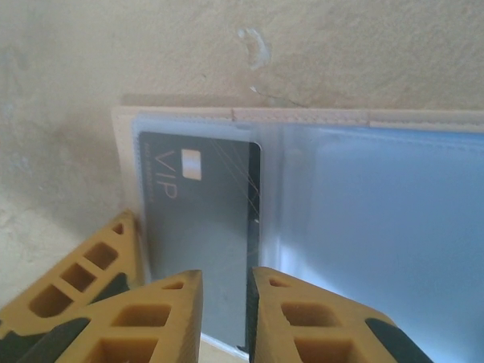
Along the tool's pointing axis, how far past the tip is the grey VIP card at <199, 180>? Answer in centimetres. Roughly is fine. approximately 3 cm
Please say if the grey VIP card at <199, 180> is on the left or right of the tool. left
